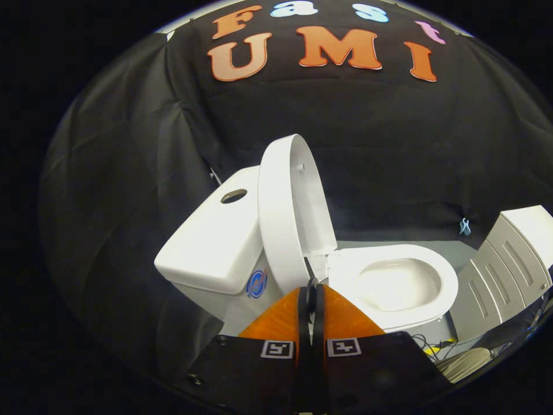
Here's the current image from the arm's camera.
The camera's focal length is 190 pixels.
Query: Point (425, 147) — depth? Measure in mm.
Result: 694 millimetres
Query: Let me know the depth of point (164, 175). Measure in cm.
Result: 75.1 centimetres
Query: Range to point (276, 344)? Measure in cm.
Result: 6.2 centimetres
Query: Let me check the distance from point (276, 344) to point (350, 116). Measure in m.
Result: 0.924 metres
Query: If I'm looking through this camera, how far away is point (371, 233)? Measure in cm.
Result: 111.8 centimetres
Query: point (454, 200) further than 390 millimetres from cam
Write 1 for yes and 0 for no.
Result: 1
